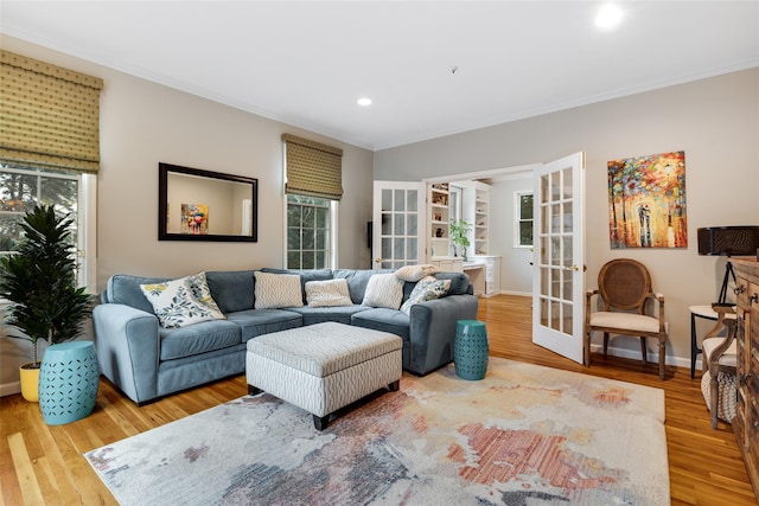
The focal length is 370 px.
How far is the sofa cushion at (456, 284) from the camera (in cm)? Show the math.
Endpoints: (435, 277), (469, 277)
True size ≈ 32.2 cm
Size in pixels = 469 − 435 = 34 px
Distance from the camera = focal length × true size / size in pixels = 370 × 32.2 / 34 = 350.4 cm
